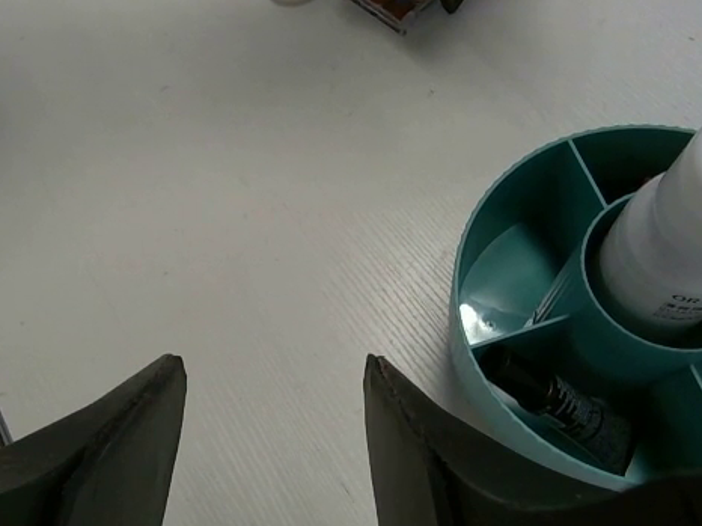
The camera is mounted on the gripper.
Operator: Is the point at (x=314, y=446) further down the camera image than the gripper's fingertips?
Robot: Yes.
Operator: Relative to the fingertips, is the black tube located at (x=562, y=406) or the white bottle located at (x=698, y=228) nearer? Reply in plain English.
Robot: In the comparison of the black tube located at (x=562, y=406) and the white bottle located at (x=698, y=228), the gripper's nearest is the white bottle.
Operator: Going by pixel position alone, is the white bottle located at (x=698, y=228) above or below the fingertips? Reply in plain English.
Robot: The white bottle located at (x=698, y=228) appears above the fingertips in the picture.
